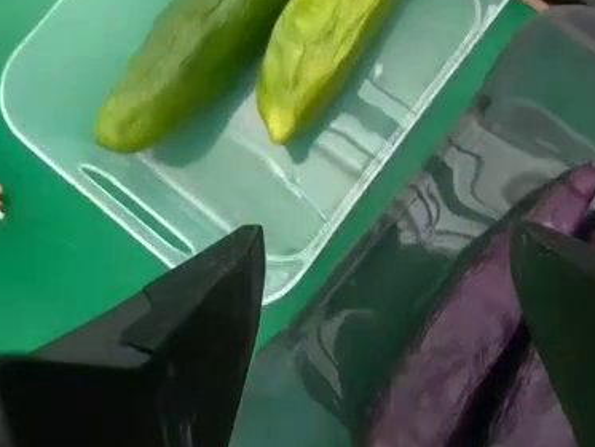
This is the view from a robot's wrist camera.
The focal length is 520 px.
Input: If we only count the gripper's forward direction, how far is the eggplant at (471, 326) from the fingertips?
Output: 7 centimetres
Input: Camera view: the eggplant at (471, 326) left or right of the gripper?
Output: right
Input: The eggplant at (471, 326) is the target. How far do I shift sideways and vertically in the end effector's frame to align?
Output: 4 centimetres to the right; 7 centimetres down
